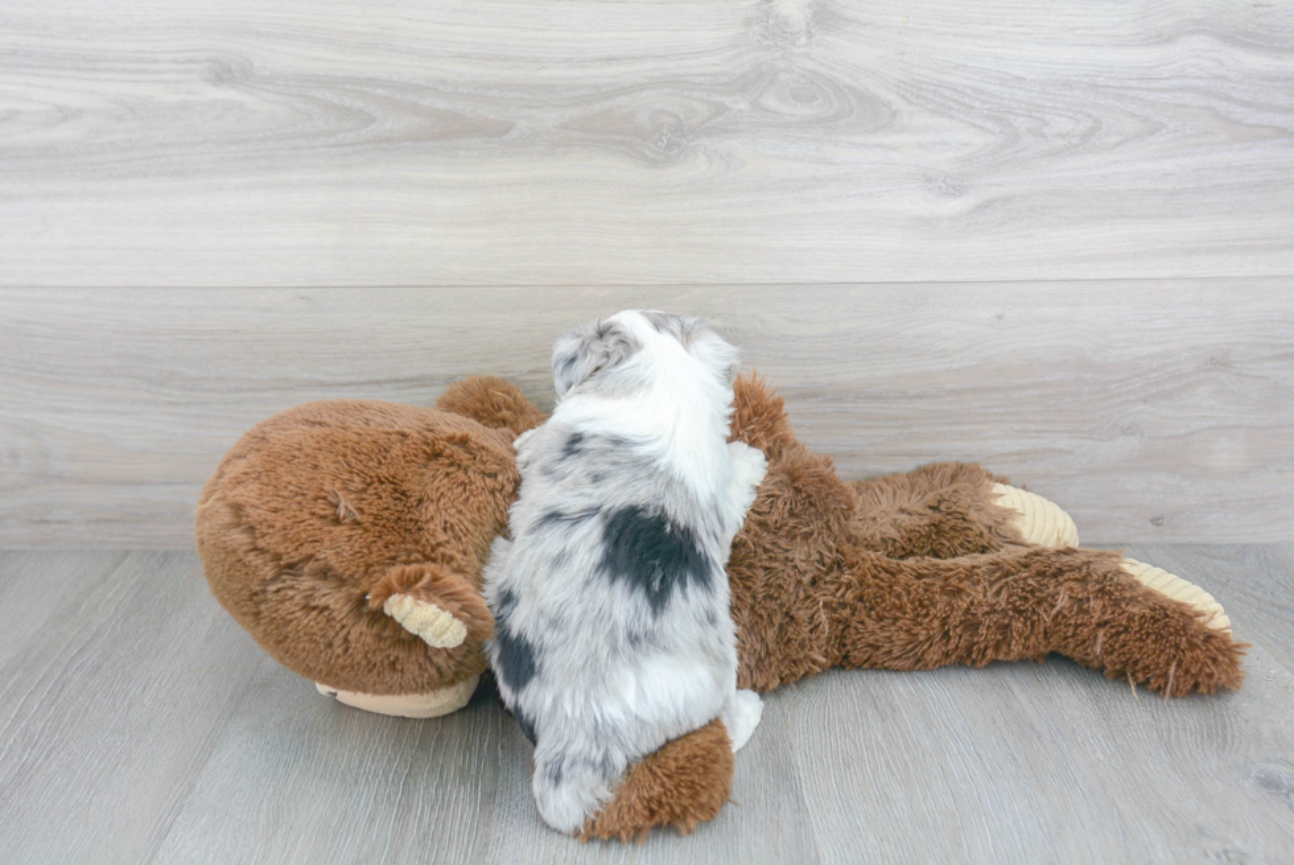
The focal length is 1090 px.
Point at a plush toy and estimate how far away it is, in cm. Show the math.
Position in the image: (799, 575)
Edge pixels: (197, 527), (1227, 622)
Apparent size = sqrt((1227 - 197)**2 + (622 - 527)**2) = 1034 px
Real size ~ 52.0 cm
Depth = focal length * real size / apparent size = 1090 * 52.0 / 1034 = 54.8 cm
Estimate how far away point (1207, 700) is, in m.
0.551
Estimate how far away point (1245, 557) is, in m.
0.688
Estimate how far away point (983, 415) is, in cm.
66.5
